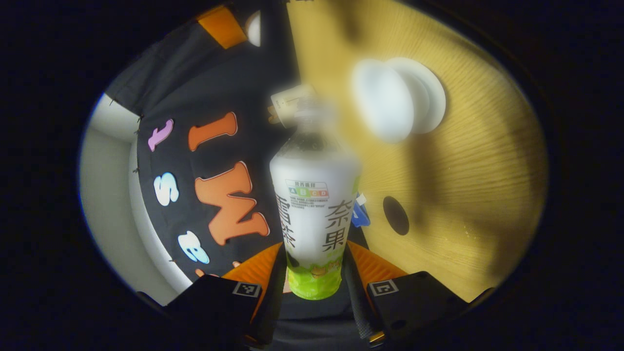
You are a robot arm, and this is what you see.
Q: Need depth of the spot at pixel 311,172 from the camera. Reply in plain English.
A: The depth is 0.074 m.
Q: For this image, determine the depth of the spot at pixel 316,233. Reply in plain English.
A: The spot at pixel 316,233 sits about 0.088 m away.
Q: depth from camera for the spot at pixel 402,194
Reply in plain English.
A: 0.234 m from the camera.
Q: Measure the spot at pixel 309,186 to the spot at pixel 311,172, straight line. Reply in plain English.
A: Best guess: 0.008 m.
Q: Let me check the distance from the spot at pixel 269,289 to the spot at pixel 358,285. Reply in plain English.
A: Around 0.053 m, point to point.
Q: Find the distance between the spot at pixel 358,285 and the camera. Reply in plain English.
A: I'd estimate 0.070 m.
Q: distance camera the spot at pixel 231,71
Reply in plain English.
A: It's about 0.495 m away.
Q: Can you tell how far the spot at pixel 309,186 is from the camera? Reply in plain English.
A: That's 0.076 m.
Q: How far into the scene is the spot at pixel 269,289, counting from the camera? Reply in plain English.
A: I'd say 0.067 m.
